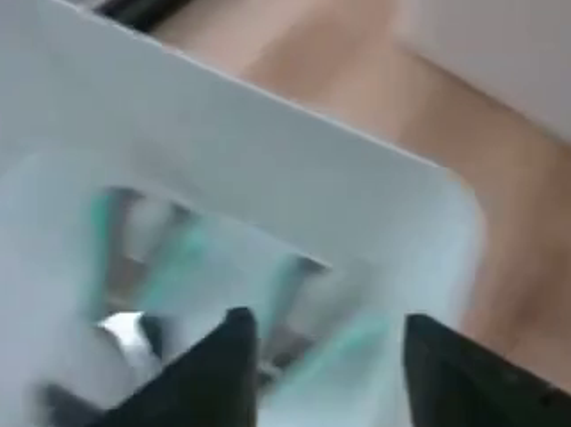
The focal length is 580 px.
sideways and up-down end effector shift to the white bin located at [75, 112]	3.9 inches left, 0.8 inches up
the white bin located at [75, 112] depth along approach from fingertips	6.1 inches
